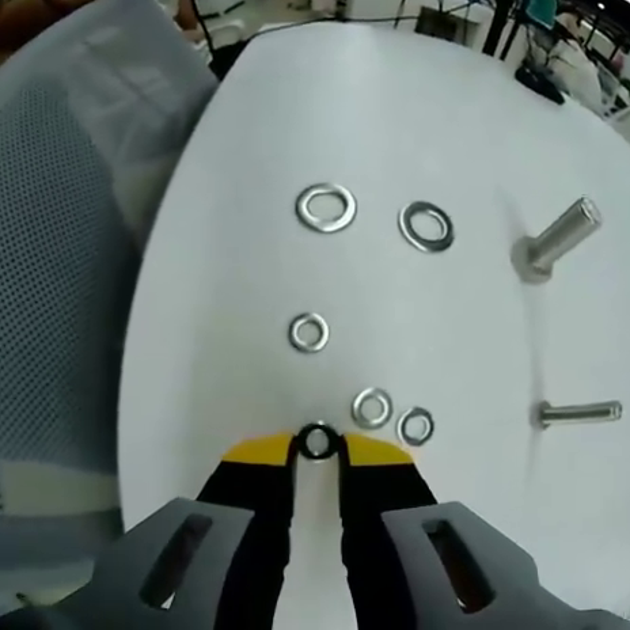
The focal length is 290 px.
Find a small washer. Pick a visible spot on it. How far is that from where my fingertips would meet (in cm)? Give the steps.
Where the fingertips would meet: pixel (316, 441), depth ≈ 12.5 cm
Small washer: pixel (327, 226), depth ≈ 15.9 cm
Ahead = object depth − fingertip depth = 15.9 − 12.5 = 3.4 cm
Right of the fingertips ≈ 0.7 cm
Down from the fingertips ≈ -11.0 cm
Total distance = √(ahead² + right² + down²) = √(3.4² + 0.7² + (-11.0)²) = 11.5 cm
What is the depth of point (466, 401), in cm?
12.7
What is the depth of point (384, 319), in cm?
14.2
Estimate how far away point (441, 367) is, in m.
0.133
